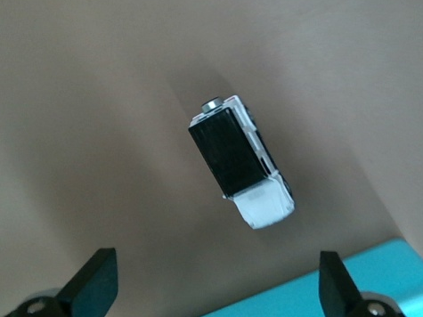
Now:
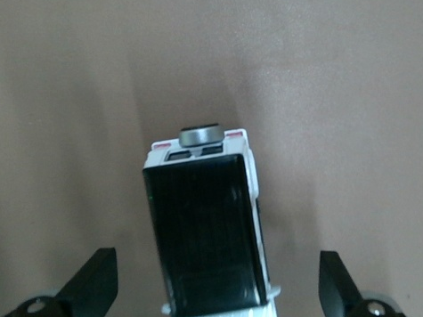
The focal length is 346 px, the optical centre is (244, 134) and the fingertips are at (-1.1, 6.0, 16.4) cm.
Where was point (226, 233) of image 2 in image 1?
[233, 146]
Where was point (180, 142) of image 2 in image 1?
[203, 111]
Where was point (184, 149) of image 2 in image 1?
[205, 114]
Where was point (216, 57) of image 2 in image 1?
[227, 53]
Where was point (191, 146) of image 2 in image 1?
[208, 112]
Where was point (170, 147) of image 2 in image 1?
[200, 116]
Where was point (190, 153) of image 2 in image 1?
[207, 115]
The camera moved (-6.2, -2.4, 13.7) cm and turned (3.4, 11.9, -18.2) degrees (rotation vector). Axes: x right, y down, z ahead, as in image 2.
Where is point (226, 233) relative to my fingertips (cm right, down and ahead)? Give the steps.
Same point in image 1: (233, 146)
Lens distortion: small
Corrected for the turn = (233, 146) rotated by (-3.4, -11.9, 18.2) degrees = (154, 151)
Parallax in y = 151 − 233 = -82 px
Pixels from centre = 151 − 134 = 17 px
Depth = (focal length × move down − pixels from centre × move ahead) / parallax = (346 × (-2.4) − 17 × 13.7) / (-82) = (-830.4 − 232.9) / (-82) = -1063.3 / (-82) = 13.0 cm
Right of the camera = (x − centre x) × depth / focal length = (226 − 244) × 13.0 / 346 = -0.7 cm
Down from the camera = (y − centre y) × depth / focal length = (233 − 134) × 13.0 / 346 = 3.7 cm
From the fingertips = (right, down, depth) − fingertips = (-0.7, 3.7, 13.0) − (-1.1, 6.0, 16.4) = (0.4, -2.3, -3.4) cm
Between the fingers? no
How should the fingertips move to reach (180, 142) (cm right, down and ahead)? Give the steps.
Same point in image 1: (203, 111)
Lens distortion: small
Corrected for the turn = (203, 111) rotated by (-3.4, -11.9, 18.2) degrees = (135, 107)
Parallax in x = 135 − 180 = -45 px
Pixels from centre = 135 − 244 = -109 px
Depth = (focal length × move right − pixels from centre × move ahead) / parallax = (346 × (-6.2) − (-109) × 13.7) / (-45) = (-2145.2 − (-1493.3)) / (-45) = -651.9 / (-45) = 14.5 cm
Right of the camera = (x − centre x) × depth / focal length = (180 − 244) × 14.5 / 346 = -2.7 cm
Down from the camera = (y − centre y) × depth / focal length = (142 − 134) × 14.5 / 346 = 0.3 cm
From the fingertips = (right, down, depth) − fingertips = (-2.7, 0.3, 14.5) − (-1.1, 6.0, 16.4) = (-1.6, -5.7, -1.9) cm
Between the fingers? no
